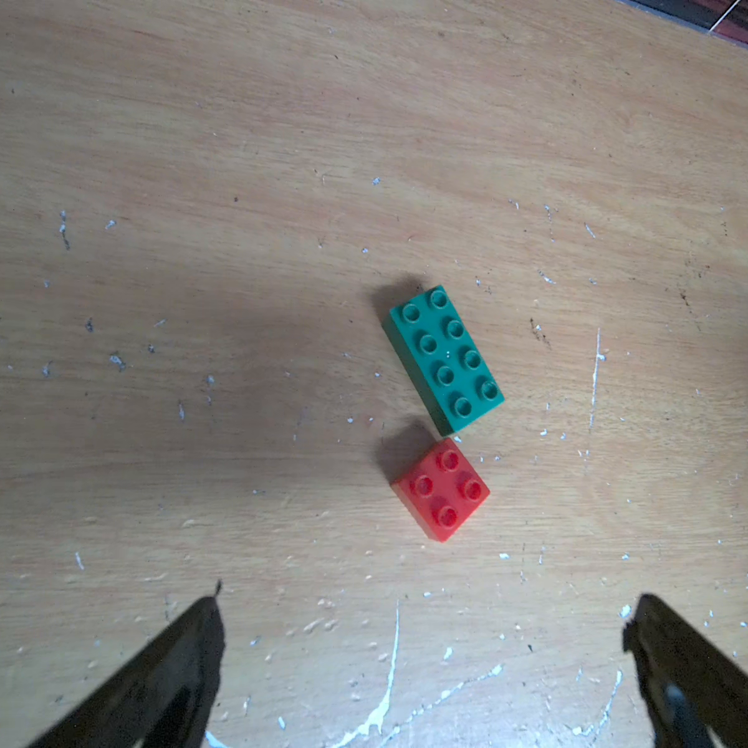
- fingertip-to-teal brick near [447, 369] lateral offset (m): 0.016 right
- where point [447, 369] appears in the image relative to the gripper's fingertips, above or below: above
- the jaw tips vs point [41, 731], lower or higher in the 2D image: higher
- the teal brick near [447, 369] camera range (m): 0.203
